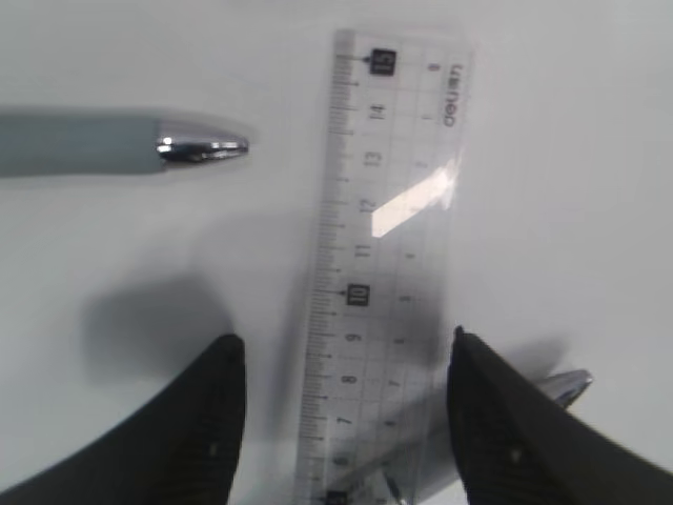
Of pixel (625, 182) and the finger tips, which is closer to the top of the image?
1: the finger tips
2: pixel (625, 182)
2: pixel (625, 182)

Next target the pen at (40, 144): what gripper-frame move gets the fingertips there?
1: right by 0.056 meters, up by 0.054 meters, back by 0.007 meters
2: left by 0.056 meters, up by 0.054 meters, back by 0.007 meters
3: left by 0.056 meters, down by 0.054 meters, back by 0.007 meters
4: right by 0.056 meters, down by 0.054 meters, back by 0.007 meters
2: left by 0.056 meters, up by 0.054 meters, back by 0.007 meters

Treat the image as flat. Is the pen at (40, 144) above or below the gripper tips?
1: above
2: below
1: above

